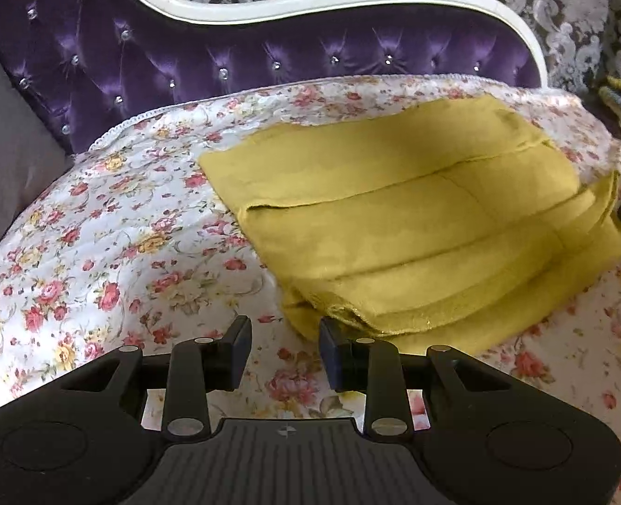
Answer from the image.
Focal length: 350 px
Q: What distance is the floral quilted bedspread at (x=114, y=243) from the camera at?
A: 0.293m
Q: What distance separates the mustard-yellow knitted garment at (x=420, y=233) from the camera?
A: 0.262m
